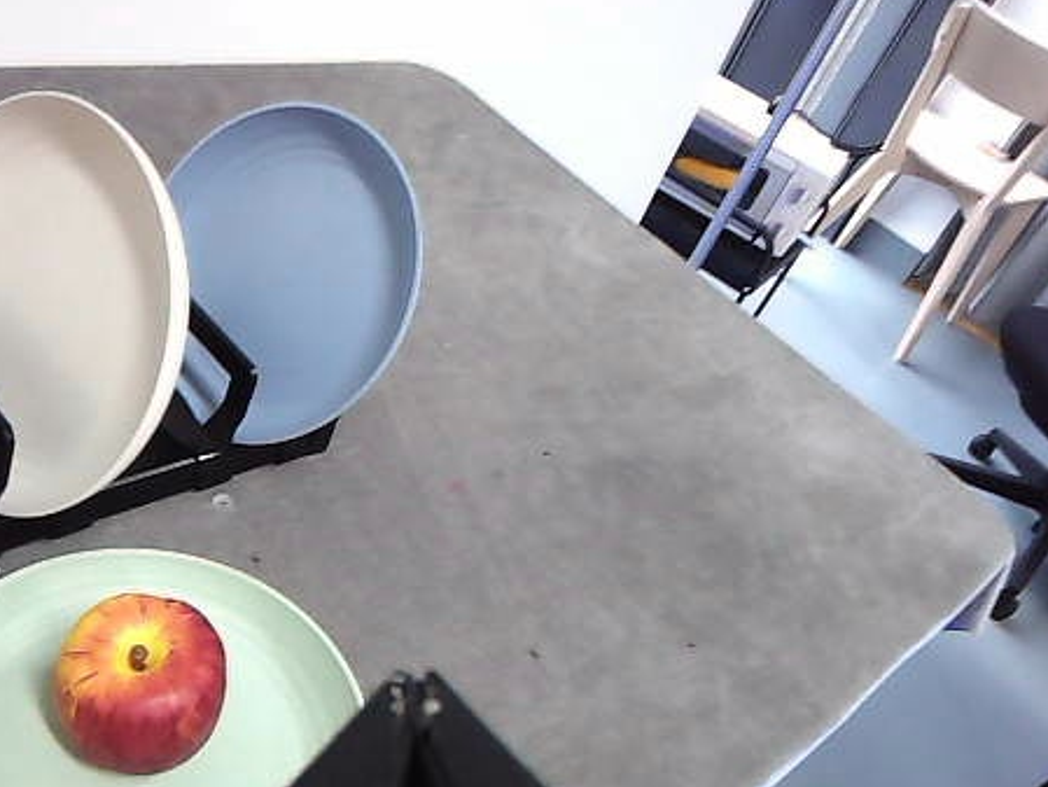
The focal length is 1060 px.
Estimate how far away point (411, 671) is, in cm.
55.9
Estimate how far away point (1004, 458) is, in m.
2.29
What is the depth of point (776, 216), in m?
1.79
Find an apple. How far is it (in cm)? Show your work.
Position in the image: (141, 673)
Opposite edges: (140, 594), (140, 771)
Size in pixels = 771 - 594 = 177 px
Real size ≈ 7.5 cm
Depth = focal length · real size / size in pixels = 1060 · 7.5 / 177 = 44.9 cm
